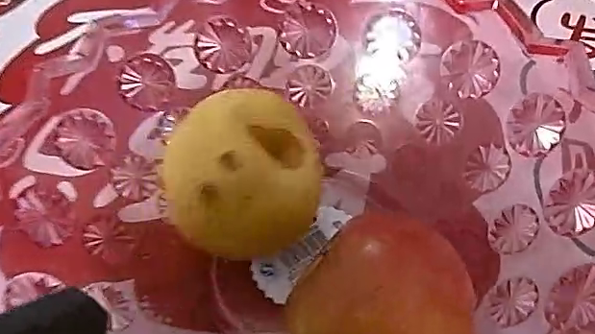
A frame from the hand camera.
Looking at this photo, is the apple or the fruit plate farther from where the picture was taken?

The more distant is the fruit plate.

To grasp the yellow pear, what opening width is needed? Report lengths in meters.

Best guess: 0.065 m.

In this picture, how far from the camera is the yellow pear? Report lengths in meters.

It's about 0.214 m away.

Can you estimate how far the yellow pear located at (246, 176) is from the fruit plate located at (587, 195)? Report lengths in meters.

The distance is about 0.134 m.

